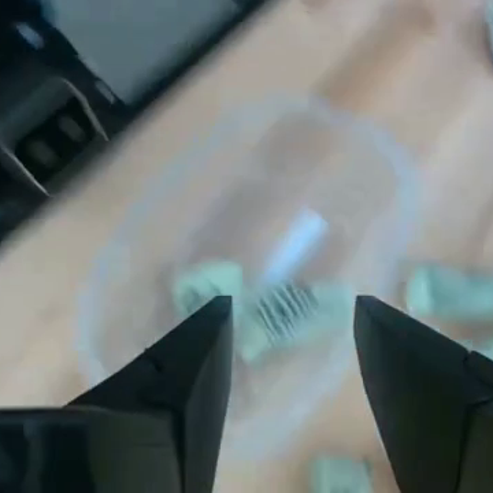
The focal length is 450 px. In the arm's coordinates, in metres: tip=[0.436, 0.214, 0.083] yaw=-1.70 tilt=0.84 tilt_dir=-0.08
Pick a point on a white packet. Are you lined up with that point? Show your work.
White packet: pixel (295, 314)
Going straight down, the gripper lands at: (296, 386)
Error right in the picture ≈ -0.001 m
Error up in the picture ≈ 0.027 m
Picture right, in the arm's axes = (cos(yaw), sin(yaw)) = (cos(-1.70), sin(-1.70)) = (-0.129, -0.992)
Picture up, in the arm's axes = (-sin(yaw), cos(yaw)) = (0.992, -0.129)
Move = error right × picture right + error up × picture up = -0.001 × (-0.129, -0.992) + 0.027 × (0.992, -0.129) = (0.027, -0.002) m
New position = tip + move = (0.436, 0.214) + (0.027, -0.002) = (0.463, 0.212) m
Length of the move = √(0.027² + (-0.002)²) = 0.027 m
Lined up (within 0.02 m)? 0.027 ≥ 0.02, so no
